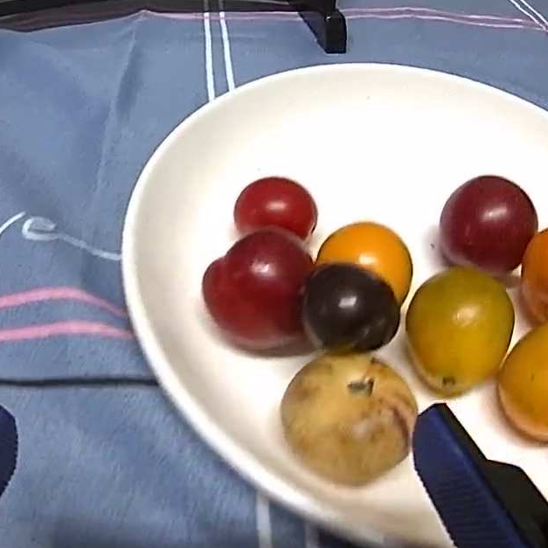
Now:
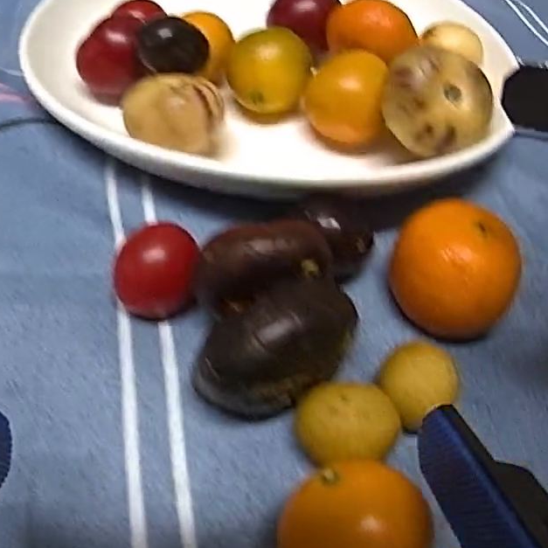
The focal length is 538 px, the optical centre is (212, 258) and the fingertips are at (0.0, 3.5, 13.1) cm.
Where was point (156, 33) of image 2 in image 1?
[334, 299]
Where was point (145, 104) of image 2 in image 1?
[322, 426]
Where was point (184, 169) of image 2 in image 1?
[364, 528]
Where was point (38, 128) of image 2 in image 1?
[154, 399]
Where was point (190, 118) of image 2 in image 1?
[382, 456]
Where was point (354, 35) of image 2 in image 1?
out of view
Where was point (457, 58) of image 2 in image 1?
out of view
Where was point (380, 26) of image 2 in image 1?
out of view
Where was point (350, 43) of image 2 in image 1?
out of view
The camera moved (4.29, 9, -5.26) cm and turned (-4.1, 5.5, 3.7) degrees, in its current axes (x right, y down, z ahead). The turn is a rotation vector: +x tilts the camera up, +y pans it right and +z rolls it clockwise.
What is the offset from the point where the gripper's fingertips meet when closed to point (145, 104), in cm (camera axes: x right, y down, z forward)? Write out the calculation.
Match in image 1: (322, 426)
Lens distortion: small
With the camera's turn undone = (322, 426) rotated by (4.1, -5.5, -3.7) degrees = (277, 377)
Shift in y = 377 - 104 = 273 px
Pixels from centre = 377 - 258 = 119 px
Depth = (focal length × move down - pixels from centre × move ahead) / shift = (538 × 9 - 119 × (-5.26)) / 273 = (4842 - (-625.94)) / 273 = 5467.94 / 273 = 20.0 cm
Right of the camera ≈ -2.6 cm
Down from the camera ≈ -5.9 cm
From the fingertips = (right, down, depth) - fingertips = (-2.6, -5.9, 20.0) - (0.0, 3.5, 13.1) = (-2.6, -9.4, 6.9) cm
Between the fingers? no
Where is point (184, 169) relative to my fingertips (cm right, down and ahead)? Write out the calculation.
Match in image 1: (364, 528)
Lens distortion: too large to triangulate
Estimated depth ≈ 17.7 cm
Right of the camera = (x - centre x) × depth / focal length = (184 - 212) × 17.7 / 538 = -0.9 cm
Down from the camera = (y - centre y) × depth / focal length = (169 - 258) × 17.7 / 538 = -2.9 cm
From the fingertips = (right, down, depth) - fingertips = (-0.9, -2.9, 17.7) - (0.0, 3.5, 13.1) = (-0.9, -6.4, 4.6) cm
Between the fingers? no
